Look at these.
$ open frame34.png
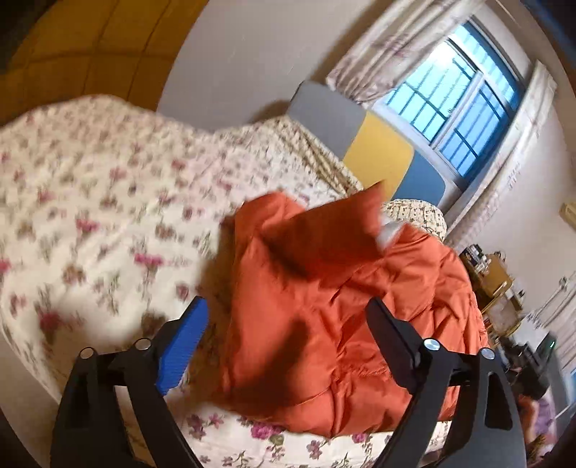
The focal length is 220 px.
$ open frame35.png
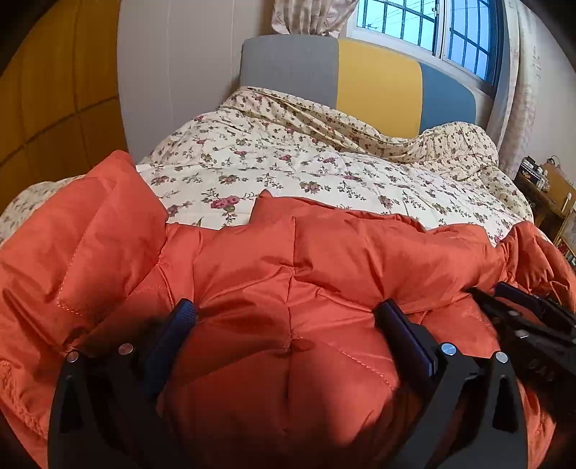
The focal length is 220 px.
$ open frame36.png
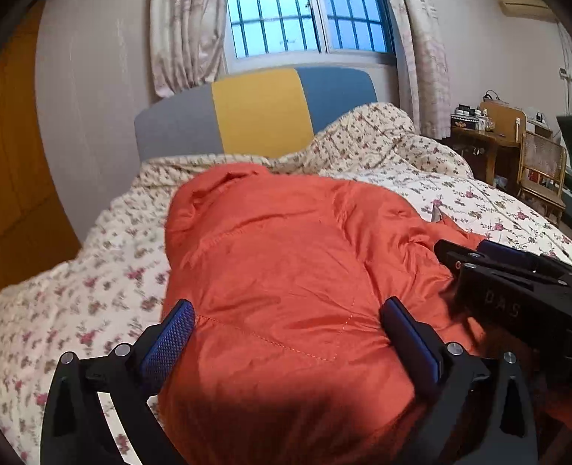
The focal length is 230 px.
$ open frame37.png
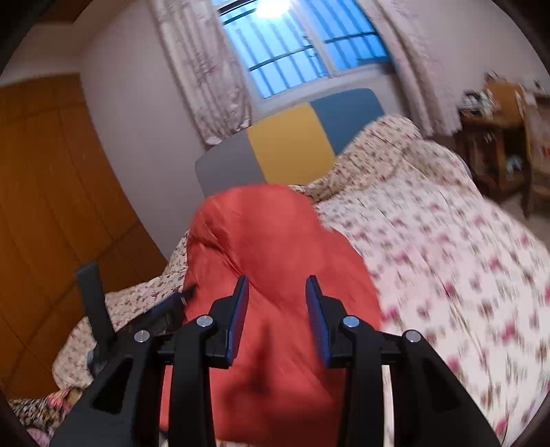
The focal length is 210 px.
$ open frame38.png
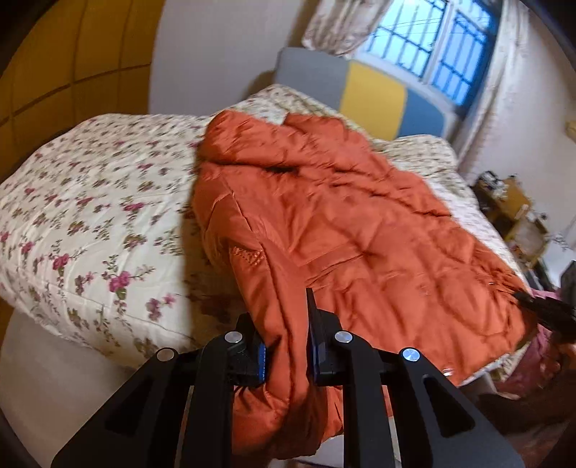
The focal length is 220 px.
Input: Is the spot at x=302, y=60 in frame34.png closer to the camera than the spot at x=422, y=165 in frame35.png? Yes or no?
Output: no
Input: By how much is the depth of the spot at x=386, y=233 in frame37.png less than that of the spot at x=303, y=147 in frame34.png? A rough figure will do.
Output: 640 mm
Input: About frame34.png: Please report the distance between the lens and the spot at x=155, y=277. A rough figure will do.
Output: 178 mm
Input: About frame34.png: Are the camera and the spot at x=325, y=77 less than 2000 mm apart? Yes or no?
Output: yes
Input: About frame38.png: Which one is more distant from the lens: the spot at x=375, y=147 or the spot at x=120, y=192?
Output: the spot at x=375, y=147
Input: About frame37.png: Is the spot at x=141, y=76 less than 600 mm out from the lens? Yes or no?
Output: no
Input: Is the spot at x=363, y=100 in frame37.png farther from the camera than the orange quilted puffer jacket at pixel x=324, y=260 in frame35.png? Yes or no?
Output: yes
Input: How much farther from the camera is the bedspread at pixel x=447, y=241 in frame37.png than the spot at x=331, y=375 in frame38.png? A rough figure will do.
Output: 219 mm
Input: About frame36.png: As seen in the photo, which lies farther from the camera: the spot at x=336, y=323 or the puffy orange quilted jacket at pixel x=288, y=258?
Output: the puffy orange quilted jacket at pixel x=288, y=258
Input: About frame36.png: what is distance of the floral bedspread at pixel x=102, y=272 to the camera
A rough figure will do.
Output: 292 mm
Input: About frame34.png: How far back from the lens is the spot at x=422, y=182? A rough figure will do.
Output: 1175 mm
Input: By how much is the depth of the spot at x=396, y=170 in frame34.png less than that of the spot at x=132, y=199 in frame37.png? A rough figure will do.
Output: 515 mm
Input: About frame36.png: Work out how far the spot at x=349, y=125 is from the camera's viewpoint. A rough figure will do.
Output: 909 mm
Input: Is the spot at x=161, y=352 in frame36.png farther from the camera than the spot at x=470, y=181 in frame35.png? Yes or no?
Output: no
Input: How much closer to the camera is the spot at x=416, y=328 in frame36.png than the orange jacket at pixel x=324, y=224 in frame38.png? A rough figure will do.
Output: 161 mm
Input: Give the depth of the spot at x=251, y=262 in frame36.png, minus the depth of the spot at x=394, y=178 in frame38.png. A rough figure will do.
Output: -260 mm
